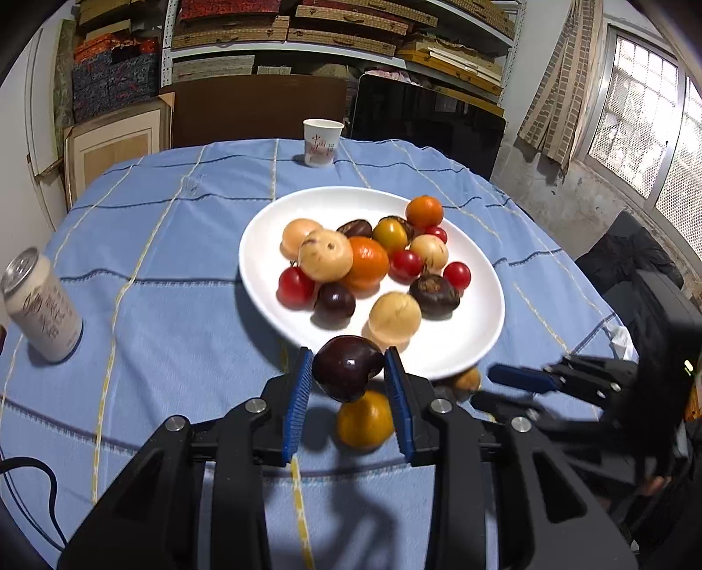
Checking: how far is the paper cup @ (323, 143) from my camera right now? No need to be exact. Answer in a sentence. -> The paper cup @ (323, 143) appears at a camera distance of 42 centimeters.
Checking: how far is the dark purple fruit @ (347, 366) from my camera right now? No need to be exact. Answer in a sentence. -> The dark purple fruit @ (347, 366) appears at a camera distance of 11 centimeters.
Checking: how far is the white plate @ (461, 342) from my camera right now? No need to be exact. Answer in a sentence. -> The white plate @ (461, 342) appears at a camera distance of 22 centimeters.
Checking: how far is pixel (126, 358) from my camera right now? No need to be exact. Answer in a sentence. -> Pixel (126, 358) appears at a camera distance of 15 centimeters.
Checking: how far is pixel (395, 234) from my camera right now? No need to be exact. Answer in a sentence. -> Pixel (395, 234) appears at a camera distance of 26 centimeters.
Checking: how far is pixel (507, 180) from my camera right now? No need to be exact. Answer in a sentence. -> Pixel (507, 180) appears at a camera distance of 146 centimeters.
